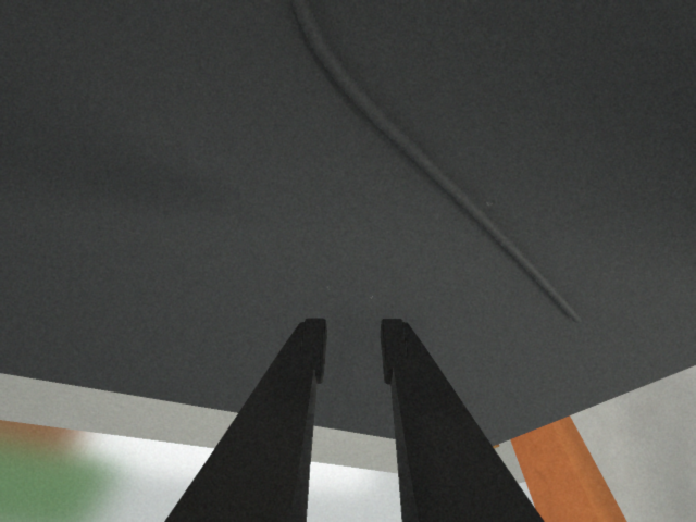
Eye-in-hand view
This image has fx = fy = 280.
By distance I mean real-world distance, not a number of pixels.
If I drew a straight line from the spot at pixel [459, 187] to the spot at pixel [594, 212], how long would it be? No need to be exact.
approx. 3 in
How far is it from the spot at pixel [27, 220] over to the spot at pixel [450, 224]? No need to be exact.
approx. 8 in
Compare the depth of the spot at pixel [172, 367] and the spot at pixel [459, 187]; which is closer to the camera?
the spot at pixel [459, 187]
Between the spot at pixel [628, 477] and the spot at pixel [519, 40], which is nearer the lens?
the spot at pixel [519, 40]
Where along the depth axis is the spot at pixel [27, 220], counting from the camera? No need to be exact.
approx. 5 in
What depth does the camera see the spot at pixel [594, 212] at? No need to be exact.
approx. 5 in
